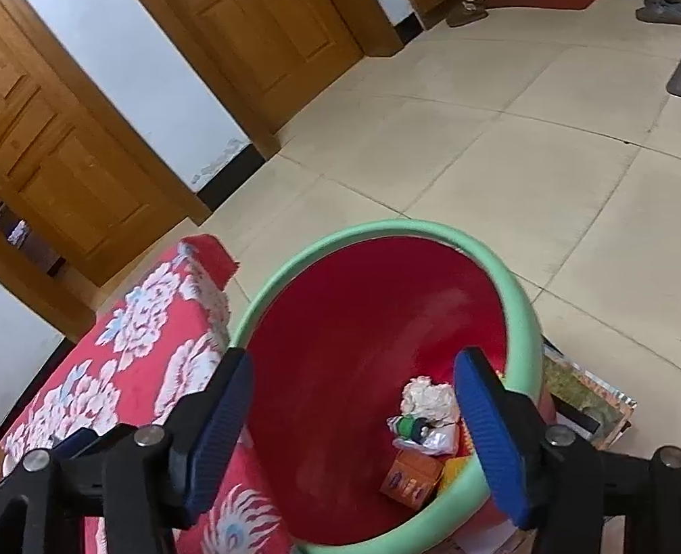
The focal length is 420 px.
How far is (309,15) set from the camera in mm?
1920

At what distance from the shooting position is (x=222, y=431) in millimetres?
93

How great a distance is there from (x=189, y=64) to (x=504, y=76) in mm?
1302

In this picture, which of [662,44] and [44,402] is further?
[662,44]

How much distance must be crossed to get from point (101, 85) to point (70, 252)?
103.4 centimetres

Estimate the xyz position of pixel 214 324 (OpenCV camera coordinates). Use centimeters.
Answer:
(-11.2, 4.3, 35.7)

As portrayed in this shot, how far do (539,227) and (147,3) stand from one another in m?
1.69

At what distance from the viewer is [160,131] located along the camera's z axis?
5.283 feet

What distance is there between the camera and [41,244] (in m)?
2.21

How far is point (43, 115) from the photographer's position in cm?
149.8

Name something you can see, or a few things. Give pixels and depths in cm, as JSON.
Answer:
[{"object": "orange packet", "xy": [410, 476], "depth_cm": 39.4}]

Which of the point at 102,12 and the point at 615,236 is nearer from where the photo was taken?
the point at 615,236

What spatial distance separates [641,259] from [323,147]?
1328 millimetres

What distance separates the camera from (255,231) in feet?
5.14

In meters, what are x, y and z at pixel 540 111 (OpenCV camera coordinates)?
(0.623, -0.507, 1.110)

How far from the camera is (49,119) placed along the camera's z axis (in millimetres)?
1519

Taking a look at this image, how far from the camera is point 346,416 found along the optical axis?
429mm

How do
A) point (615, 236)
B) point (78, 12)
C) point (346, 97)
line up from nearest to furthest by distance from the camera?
1. point (615, 236)
2. point (78, 12)
3. point (346, 97)
